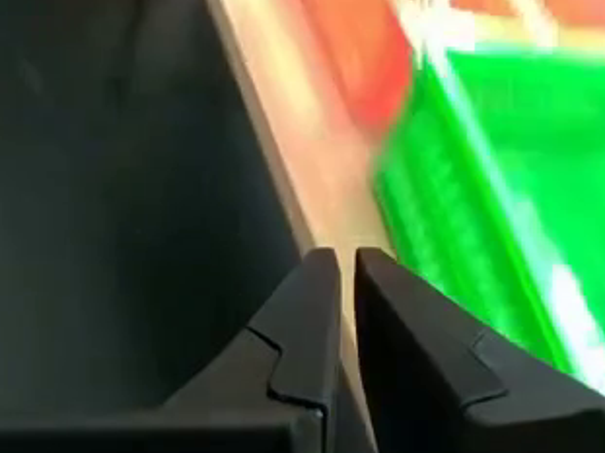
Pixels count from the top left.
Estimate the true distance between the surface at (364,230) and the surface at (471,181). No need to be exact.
About 4cm, straight-line.
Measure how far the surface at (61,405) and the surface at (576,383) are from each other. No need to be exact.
It comes to 25cm.
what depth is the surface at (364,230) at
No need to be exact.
Close to 20cm.
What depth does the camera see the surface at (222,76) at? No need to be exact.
Its depth is about 39cm.
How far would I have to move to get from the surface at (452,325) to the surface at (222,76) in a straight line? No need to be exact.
approx 34cm
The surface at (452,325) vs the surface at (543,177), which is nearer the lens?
The surface at (452,325), by the look of it.
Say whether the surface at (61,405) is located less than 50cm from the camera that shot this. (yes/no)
Yes.
